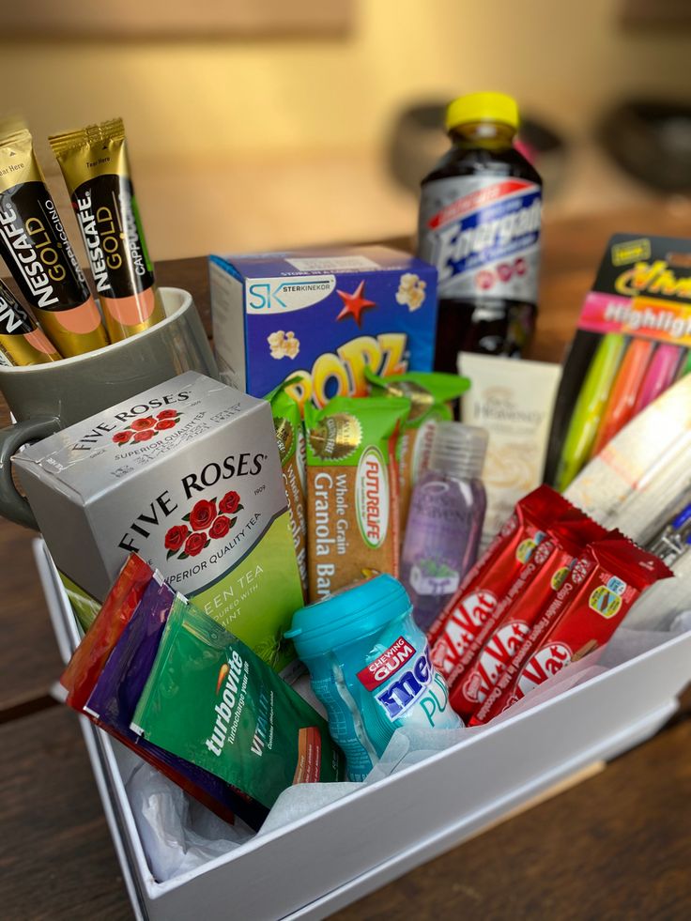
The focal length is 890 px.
Is it the energade bottle at x=482, y=232 or the purple sachet at x=129, y=692 that's closer to the camera? Answer: purple sachet
Tell me if the energade bottle at x=482, y=232 is wider than 20 centimeters. Return a boolean. Answer: false
For a two-finger grasp, how wide is the instant coffee stick at x=111, y=225 in cm? Number only. Answer: 2.9
